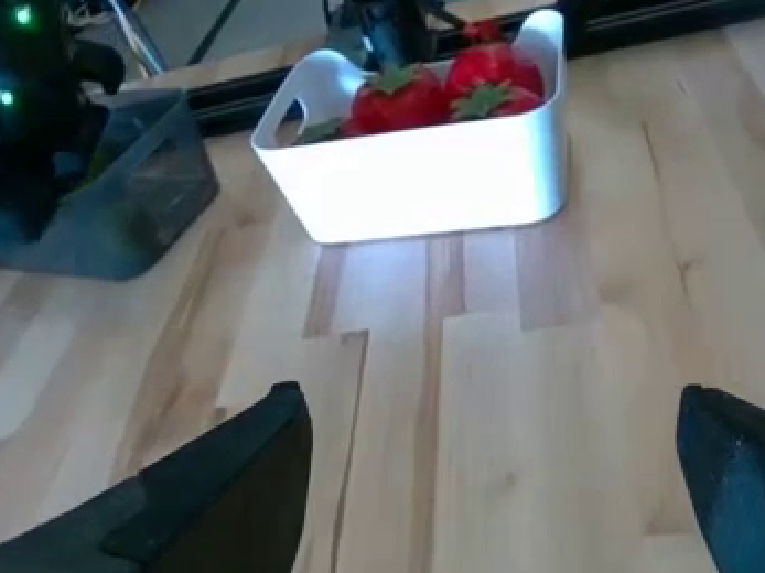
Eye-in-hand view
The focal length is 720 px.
Does the tomato basket at 450,175 lie closer than 800 mm to the tips of the claw?
A) No
B) Yes
B)
